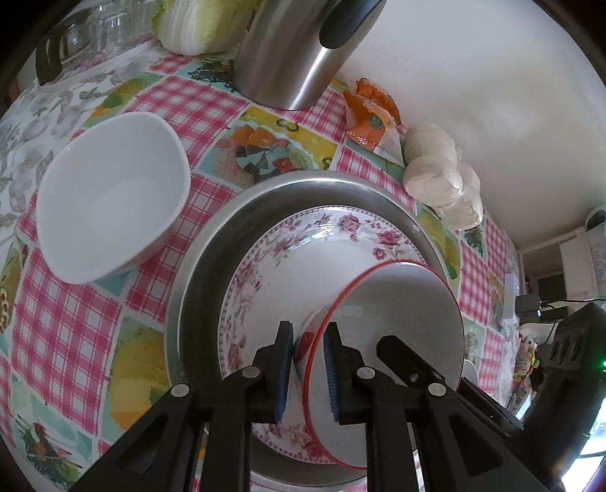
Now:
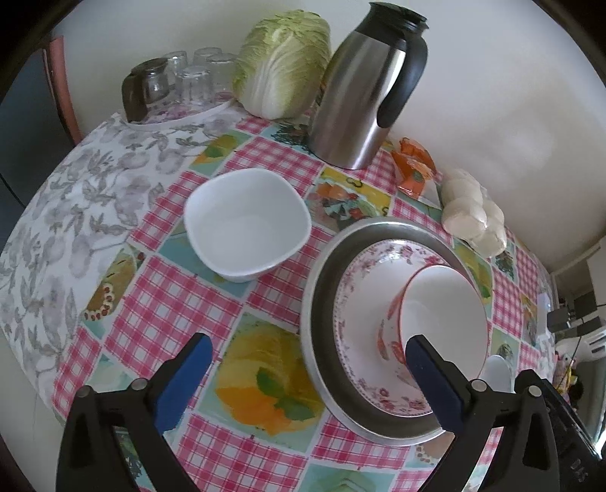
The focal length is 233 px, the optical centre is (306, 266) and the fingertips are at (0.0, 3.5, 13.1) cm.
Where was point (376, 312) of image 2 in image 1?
[300, 316]
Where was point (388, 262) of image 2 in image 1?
[320, 240]
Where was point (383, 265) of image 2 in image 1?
[312, 244]
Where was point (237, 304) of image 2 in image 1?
[115, 306]
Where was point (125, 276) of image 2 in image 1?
[14, 278]
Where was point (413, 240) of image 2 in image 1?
[363, 208]
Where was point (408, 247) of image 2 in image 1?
[354, 217]
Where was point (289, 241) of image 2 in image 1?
[162, 214]
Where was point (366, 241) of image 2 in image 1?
[282, 210]
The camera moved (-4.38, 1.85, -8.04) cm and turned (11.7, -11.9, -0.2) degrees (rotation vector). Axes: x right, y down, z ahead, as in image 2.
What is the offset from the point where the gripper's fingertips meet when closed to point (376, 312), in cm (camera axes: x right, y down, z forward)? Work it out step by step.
In image 1: (300, 316)
Lens distortion: small
Without the rotation = (300, 316) rotated by (-11.7, 11.9, 0.2) degrees = (350, 370)
Parallax in y = 370 − 312 = 58 px
Pixels from centre = 370 − 266 = 104 px
Depth = (focal length × move down − pixels from centre × move ahead) / parallax = (233 × 1.85 − 104 × (-8.04)) / 58 = (431.05 − (-836.16)) / 58 = 1267.21 / 58 = 21.8 cm
Right of the camera ≈ 6.9 cm
Down from the camera ≈ 4.5 cm
Offset = (right, down, depth) − fingertips = (6.9, 4.5, 21.8) − (0.0, 3.5, 13.1) = (6.9, 1.0, 8.7) cm
Between the fingers? no
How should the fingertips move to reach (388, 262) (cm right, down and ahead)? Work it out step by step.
In image 1: (320, 240)
Lens distortion: small
Without the rotation = (320, 240) rotated by (-11.7, 11.9, 0.2) degrees = (370, 288)
Parallax in y = 288 − 262 = 26 px
Pixels from centre = 288 − 266 = 22 px
Depth = (focal length × move down − pixels from centre × move ahead) / parallax = (233 × 1.85 − 22 × (-8.04)) / 26 = (431.05 − (-176.88)) / 26 = 607.93 / 26 = 23.4 cm
Right of the camera ≈ 8.5 cm
Down from the camera ≈ -0.4 cm
Offset = (right, down, depth) − fingertips = (8.5, -0.4, 23.4) − (0.0, 3.5, 13.1) = (8.5, -3.9, 10.3) cm
Between the fingers? no
